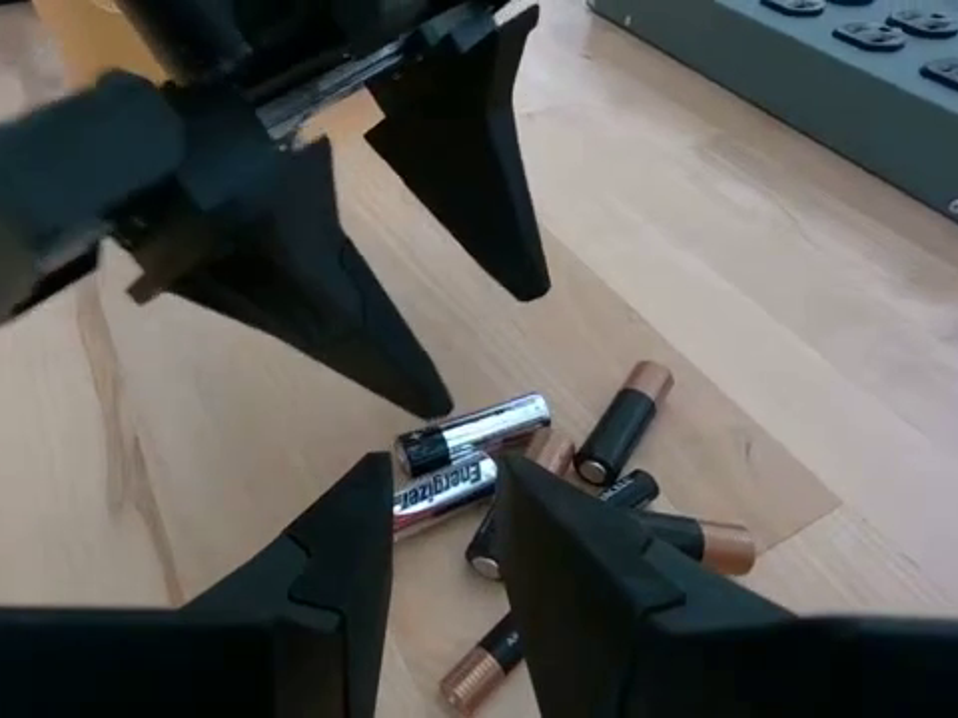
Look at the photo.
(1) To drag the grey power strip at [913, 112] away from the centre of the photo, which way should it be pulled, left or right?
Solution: Right.
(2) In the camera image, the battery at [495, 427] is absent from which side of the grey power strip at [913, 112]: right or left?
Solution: Right.
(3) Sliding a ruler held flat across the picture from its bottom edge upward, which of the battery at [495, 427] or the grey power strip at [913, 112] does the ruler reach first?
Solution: The battery.
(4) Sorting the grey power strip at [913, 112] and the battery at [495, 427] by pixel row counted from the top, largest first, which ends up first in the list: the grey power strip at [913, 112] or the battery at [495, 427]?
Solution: The battery.
